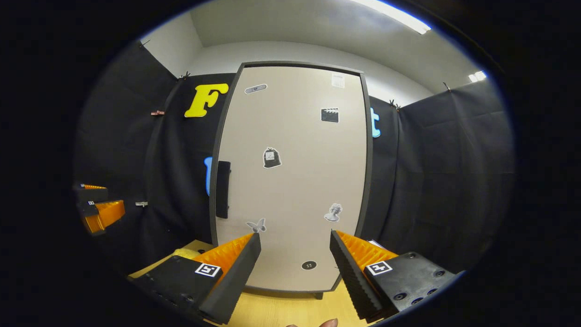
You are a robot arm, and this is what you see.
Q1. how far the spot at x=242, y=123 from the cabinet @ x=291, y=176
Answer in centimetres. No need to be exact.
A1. 19 centimeters.

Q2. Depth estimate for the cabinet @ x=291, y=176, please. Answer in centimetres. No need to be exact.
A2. 33 centimeters.

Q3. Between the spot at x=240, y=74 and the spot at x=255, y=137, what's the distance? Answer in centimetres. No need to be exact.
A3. 25 centimeters.

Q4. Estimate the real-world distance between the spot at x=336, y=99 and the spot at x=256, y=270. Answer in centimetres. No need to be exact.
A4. 59 centimeters.

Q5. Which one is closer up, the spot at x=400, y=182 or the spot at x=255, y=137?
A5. The spot at x=255, y=137.

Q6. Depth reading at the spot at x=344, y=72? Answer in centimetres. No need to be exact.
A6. 36 centimeters.

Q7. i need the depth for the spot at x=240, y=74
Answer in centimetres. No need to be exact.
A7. 36 centimeters.

